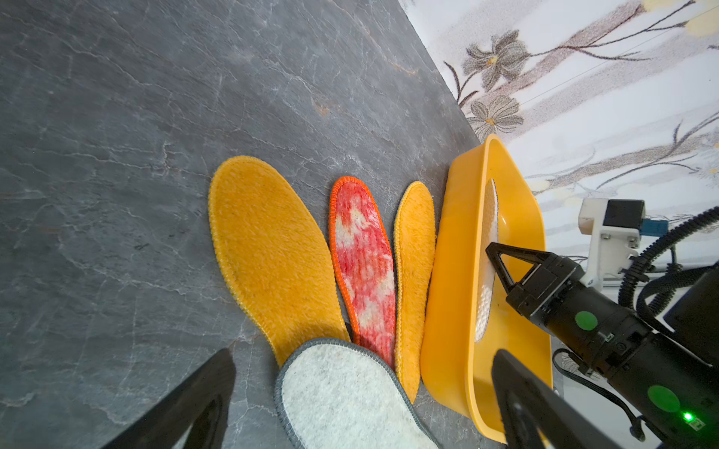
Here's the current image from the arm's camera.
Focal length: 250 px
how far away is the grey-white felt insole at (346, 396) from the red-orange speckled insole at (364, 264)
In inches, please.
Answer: Around 3.9 inches
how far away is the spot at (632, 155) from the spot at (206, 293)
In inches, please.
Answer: Around 27.9 inches
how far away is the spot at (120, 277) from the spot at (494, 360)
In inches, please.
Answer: Around 7.3 inches
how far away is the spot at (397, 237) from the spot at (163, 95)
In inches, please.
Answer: Around 8.7 inches
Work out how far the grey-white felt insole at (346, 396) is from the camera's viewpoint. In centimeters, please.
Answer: Around 19.1 centimeters
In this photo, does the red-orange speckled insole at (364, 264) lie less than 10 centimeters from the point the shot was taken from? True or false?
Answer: False
